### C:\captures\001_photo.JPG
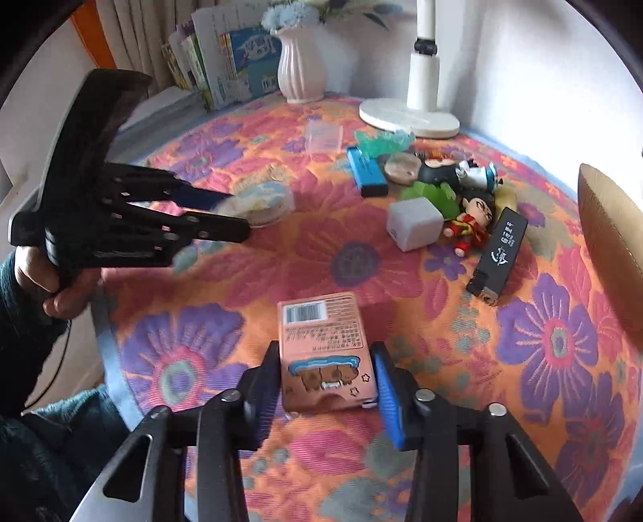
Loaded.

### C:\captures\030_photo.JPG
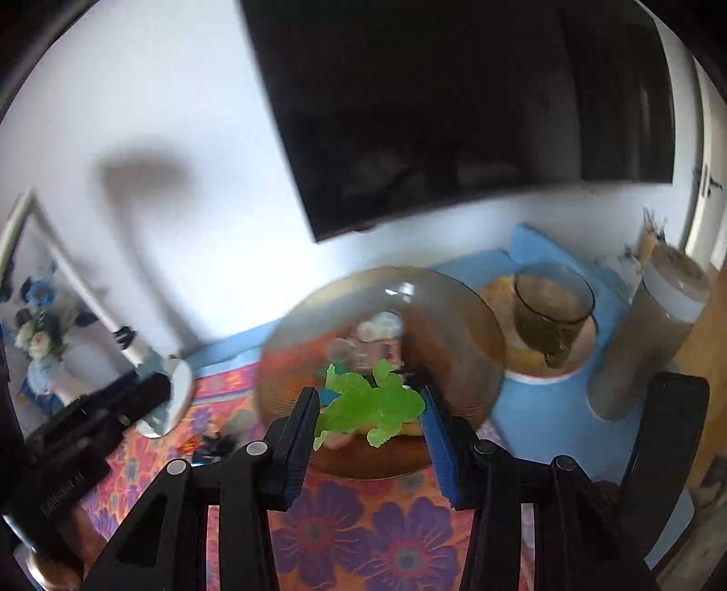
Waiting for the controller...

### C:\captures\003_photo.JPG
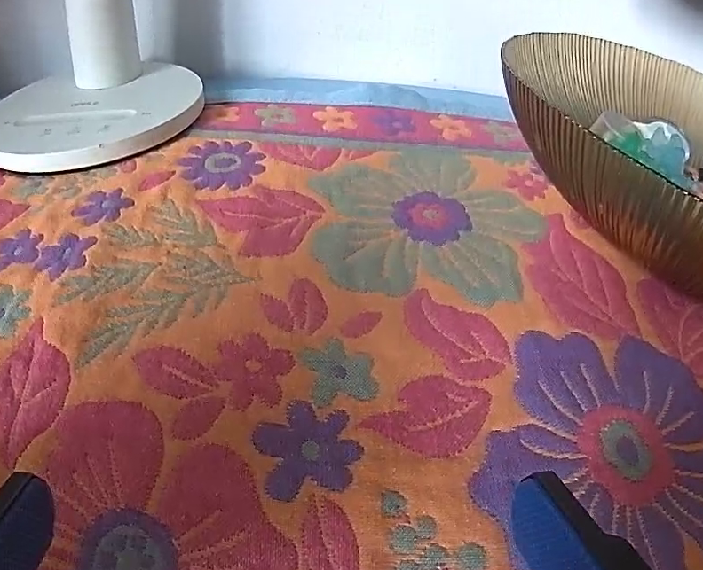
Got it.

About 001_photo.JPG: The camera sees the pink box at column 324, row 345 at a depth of 108 mm.
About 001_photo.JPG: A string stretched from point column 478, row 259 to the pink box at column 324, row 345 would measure 131 mm.
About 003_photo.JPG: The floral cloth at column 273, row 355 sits 187 mm from the camera.
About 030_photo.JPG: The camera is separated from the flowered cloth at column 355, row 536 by 212 mm.
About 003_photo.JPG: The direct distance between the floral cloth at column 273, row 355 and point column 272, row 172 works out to 130 mm.
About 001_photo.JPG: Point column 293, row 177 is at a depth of 220 mm.
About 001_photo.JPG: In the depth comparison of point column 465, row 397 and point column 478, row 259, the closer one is point column 465, row 397.
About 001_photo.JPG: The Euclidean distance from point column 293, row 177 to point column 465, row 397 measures 223 mm.
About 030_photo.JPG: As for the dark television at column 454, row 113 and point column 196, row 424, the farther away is point column 196, row 424.
